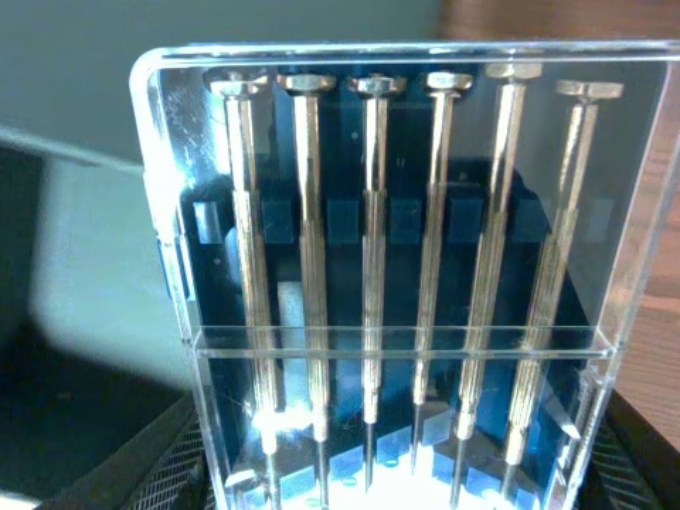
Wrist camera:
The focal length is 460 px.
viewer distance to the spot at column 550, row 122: 6 cm
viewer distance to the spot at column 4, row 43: 20 cm
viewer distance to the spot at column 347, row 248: 7 cm
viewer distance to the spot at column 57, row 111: 20 cm
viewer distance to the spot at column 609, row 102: 6 cm
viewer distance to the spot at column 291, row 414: 8 cm
